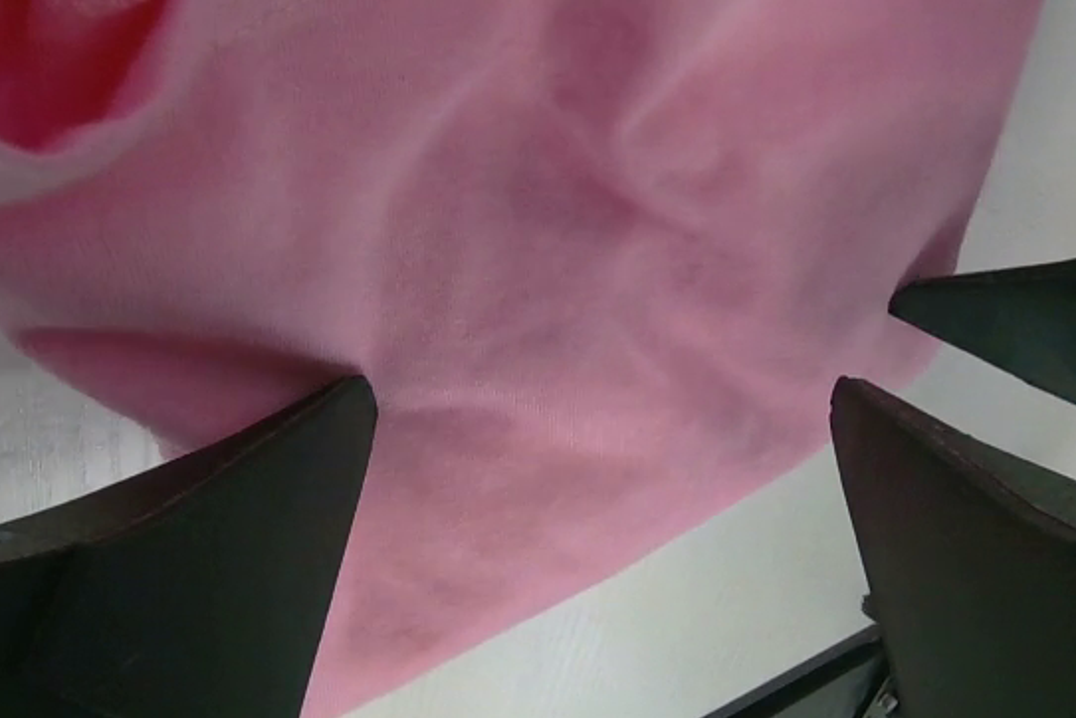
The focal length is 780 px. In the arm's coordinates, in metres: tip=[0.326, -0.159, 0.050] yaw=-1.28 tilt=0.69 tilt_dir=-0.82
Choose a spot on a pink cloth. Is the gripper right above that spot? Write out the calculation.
Pink cloth: pixel (565, 125)
Where the gripper would land: (518, 346)
Gap right in the image ≈ 0.016 m
Gap up in the image ≈ 0.044 m
Image right, in the arm's axes = (cos(yaw), sin(yaw)) = (cos(-1.28), sin(-1.28)) = (0.287, -0.958)
Image up, in the arm's axes = (-sin(yaw), cos(yaw)) = (0.958, 0.287)
Move = gap right × image right + gap up × image up = 0.016 × (0.287, -0.958) + 0.044 × (0.958, 0.287) = (0.047, -0.003) m
Goal = tip + move = (0.326, -0.159) + (0.047, -0.003) = (0.373, -0.162) m
Distance to move = √(0.047² + (-0.003)²) = 0.047 m
Lined up (within 0.02 m)? 0.047 ≥ 0.02, so no
